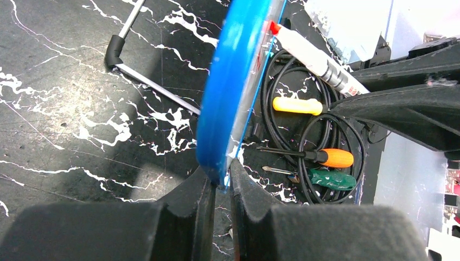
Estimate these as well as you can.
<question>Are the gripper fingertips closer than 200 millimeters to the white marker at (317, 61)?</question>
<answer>yep</answer>
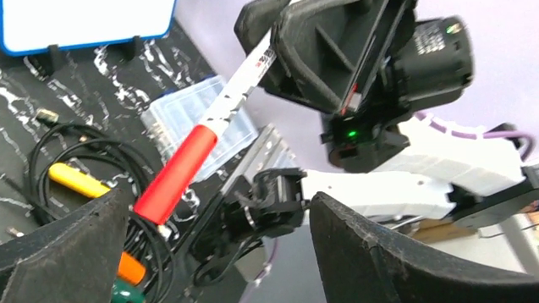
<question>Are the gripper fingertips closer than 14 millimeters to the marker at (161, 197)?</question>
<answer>nope</answer>
